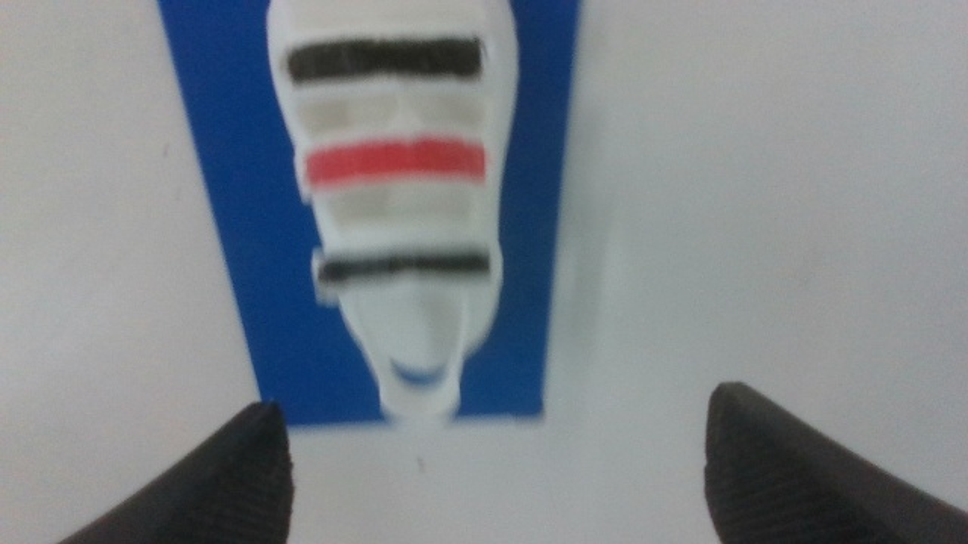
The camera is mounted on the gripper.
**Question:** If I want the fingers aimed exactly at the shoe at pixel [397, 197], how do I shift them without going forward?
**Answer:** 0.03 meters to the left and 0.03 meters up

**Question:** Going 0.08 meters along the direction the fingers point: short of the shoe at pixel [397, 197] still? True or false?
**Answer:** false

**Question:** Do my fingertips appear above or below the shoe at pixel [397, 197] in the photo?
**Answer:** below

